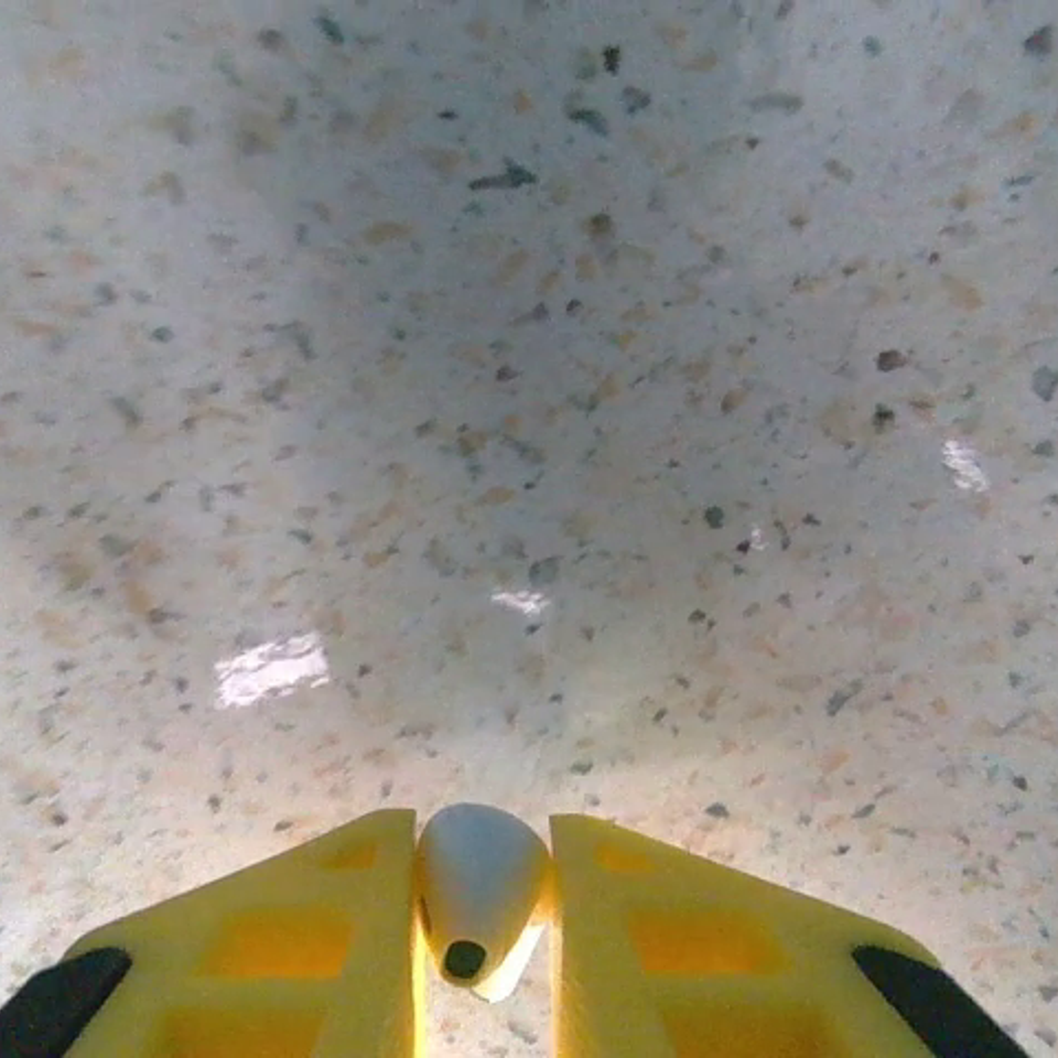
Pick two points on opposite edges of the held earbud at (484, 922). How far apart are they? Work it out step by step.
Actual span ≈ 2.2 cm
Opposite edges: (484, 805), (484, 999)
Span in pixels = 999 - 805 = 194 px
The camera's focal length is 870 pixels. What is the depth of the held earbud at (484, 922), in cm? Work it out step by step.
Distance from the camera = focal length · actual span / span in pixels = 870 · 2.2 / 194 = 9.9 cm
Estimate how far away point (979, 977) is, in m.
0.116
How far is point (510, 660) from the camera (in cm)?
9.6
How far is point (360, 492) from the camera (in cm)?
8.7
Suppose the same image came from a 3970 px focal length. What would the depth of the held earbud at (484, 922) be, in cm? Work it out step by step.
Distance from the camera = focal length · actual span / span in pixels = 3970 · 2.2 / 194 = 45.0 cm
